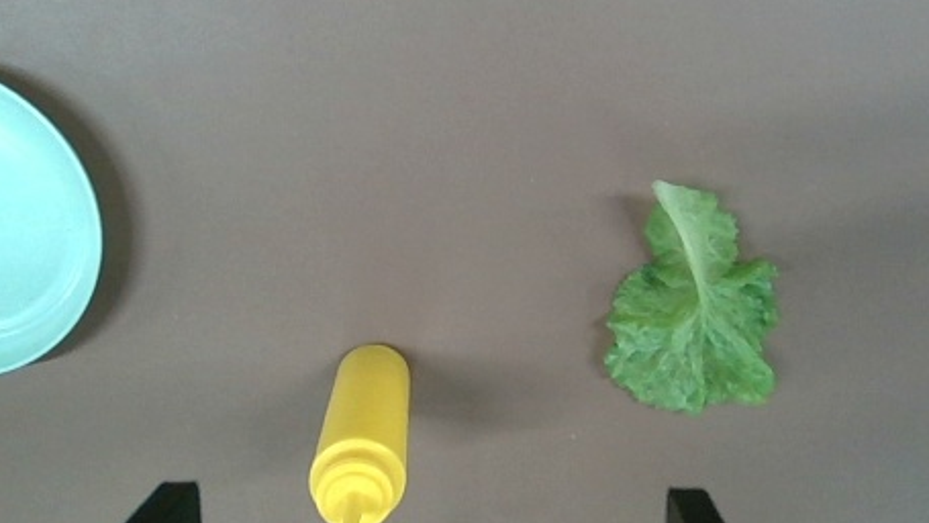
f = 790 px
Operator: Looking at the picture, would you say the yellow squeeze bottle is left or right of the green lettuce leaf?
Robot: Left.
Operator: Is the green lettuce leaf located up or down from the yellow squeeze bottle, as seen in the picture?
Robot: Up.
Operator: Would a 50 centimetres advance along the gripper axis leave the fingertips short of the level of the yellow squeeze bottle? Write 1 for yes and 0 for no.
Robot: 0
